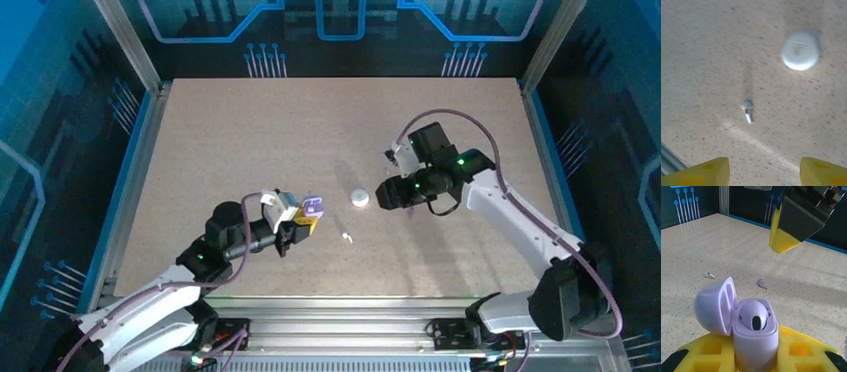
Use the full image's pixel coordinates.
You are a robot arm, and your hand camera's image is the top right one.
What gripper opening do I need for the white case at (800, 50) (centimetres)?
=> About 4.6 cm across.
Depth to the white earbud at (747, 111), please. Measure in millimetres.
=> Approximately 257 mm.
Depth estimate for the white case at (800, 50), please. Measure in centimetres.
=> Roughly 21.7 cm from the viewpoint.
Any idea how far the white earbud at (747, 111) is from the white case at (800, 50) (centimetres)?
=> Estimated: 11.1 cm.
